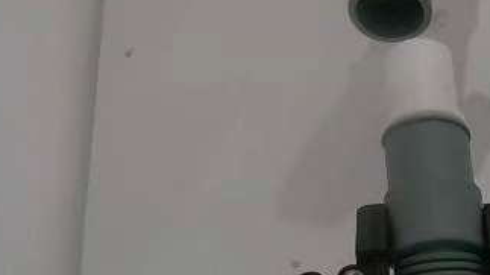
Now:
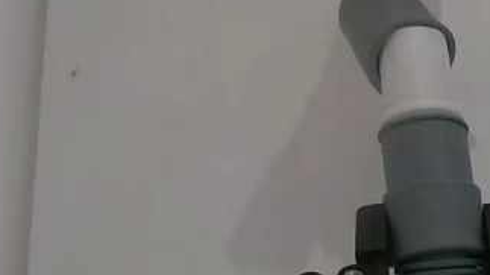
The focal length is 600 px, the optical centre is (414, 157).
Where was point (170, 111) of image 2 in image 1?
[216, 90]
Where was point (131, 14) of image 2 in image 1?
[181, 0]
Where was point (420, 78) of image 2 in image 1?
moved
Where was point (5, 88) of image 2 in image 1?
[67, 69]
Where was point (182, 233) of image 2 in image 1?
[225, 201]
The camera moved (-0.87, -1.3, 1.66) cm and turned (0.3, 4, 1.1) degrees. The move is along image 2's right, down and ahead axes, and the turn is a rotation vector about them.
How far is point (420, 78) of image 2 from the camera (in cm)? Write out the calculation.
Match in image 1: it moved, so can't triangulate
Depth by eye: about 18.3 cm
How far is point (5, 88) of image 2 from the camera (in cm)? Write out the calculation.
Match in image 1: (67, 69)
Lens distortion: too large to triangulate
Depth by eye: about 49.0 cm
